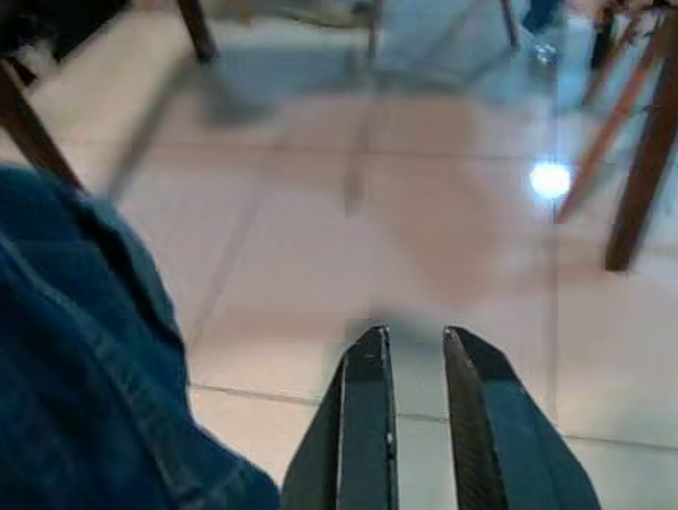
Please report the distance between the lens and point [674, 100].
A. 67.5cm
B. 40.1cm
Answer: A. 67.5cm
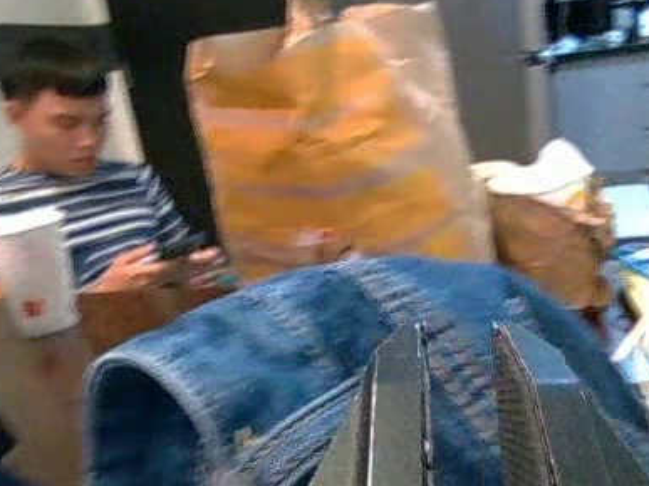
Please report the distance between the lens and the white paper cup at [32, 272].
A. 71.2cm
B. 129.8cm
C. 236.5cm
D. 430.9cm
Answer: A. 71.2cm
